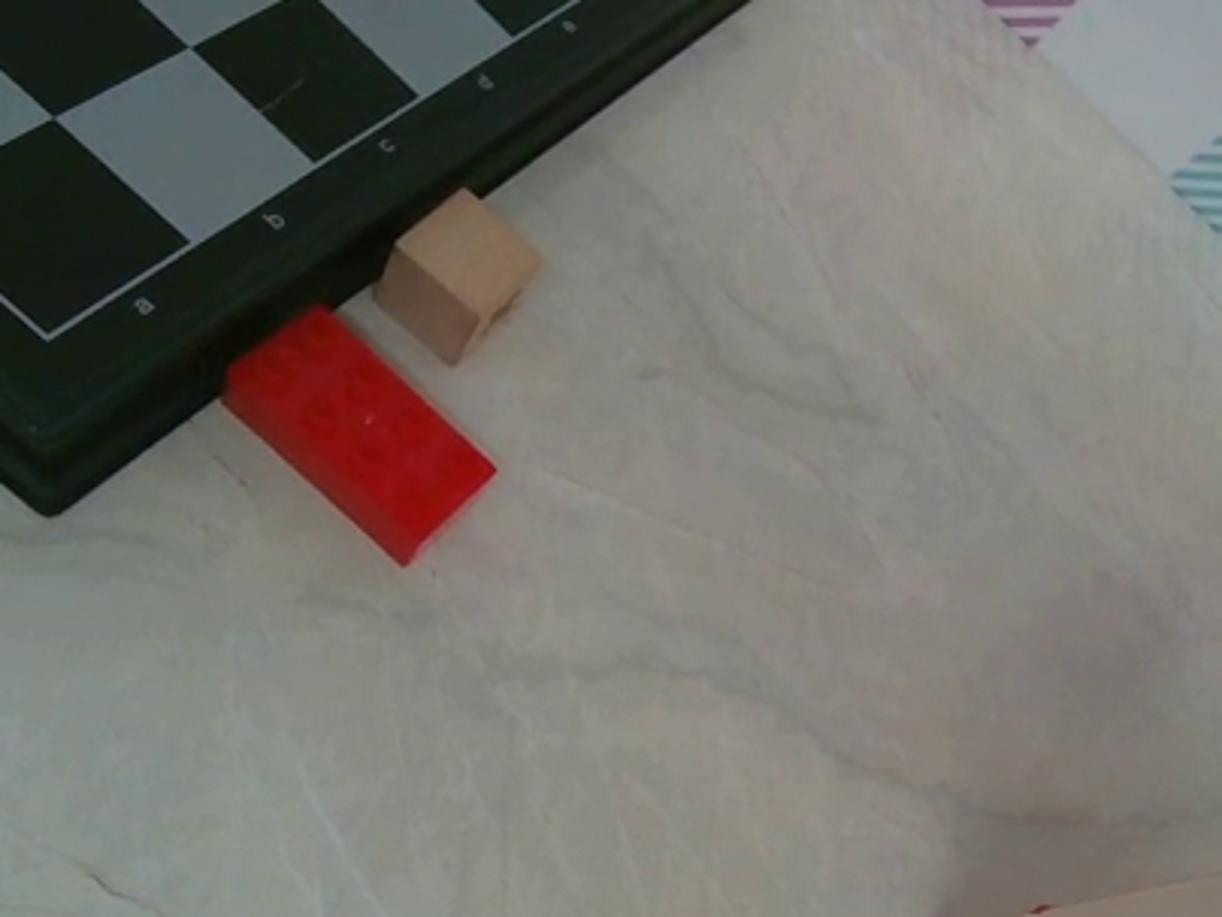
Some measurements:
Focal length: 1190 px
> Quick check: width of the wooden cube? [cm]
4.0 cm
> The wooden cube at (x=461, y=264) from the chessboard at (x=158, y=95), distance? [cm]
8.0 cm
